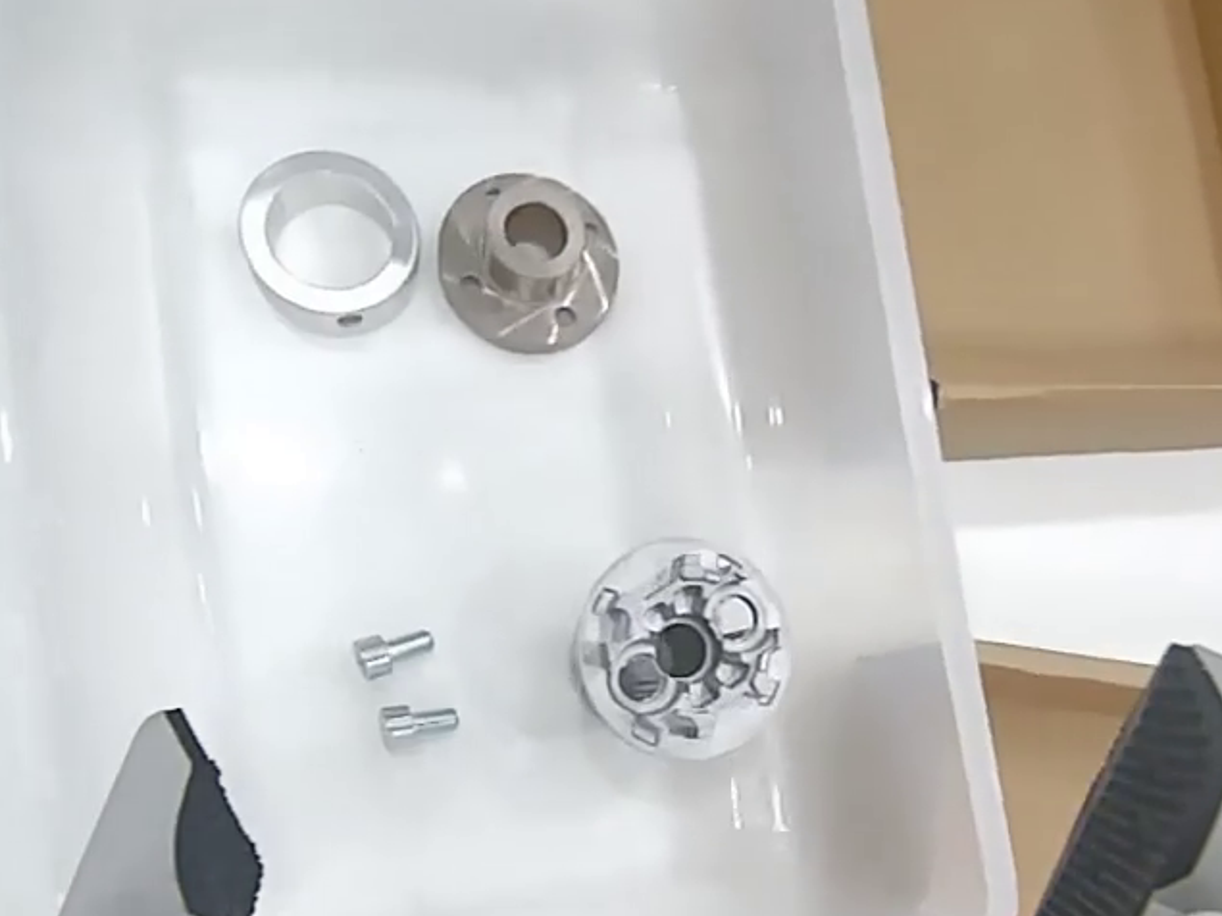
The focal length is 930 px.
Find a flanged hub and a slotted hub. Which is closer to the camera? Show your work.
Flanged hub: at (530, 262), depth ~ 27.7 cm
Slotted hub: at (678, 645), depth ~ 24.9 cm
Compare the depths: 24.9 < 27.7
Closer to the camera: slotted hub
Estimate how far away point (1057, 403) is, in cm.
27.2
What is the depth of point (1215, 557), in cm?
36.2
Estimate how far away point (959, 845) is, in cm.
21.6
